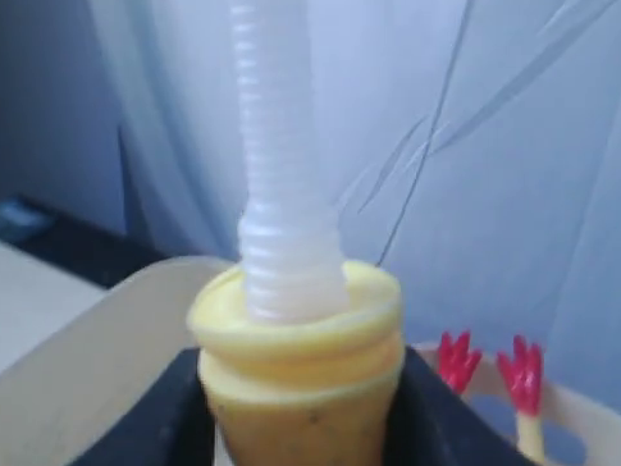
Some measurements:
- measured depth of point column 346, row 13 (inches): 23
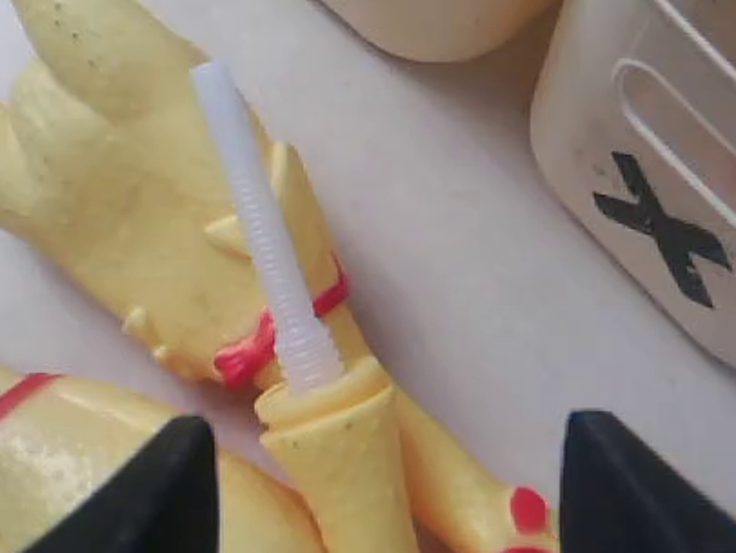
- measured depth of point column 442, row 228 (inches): 13
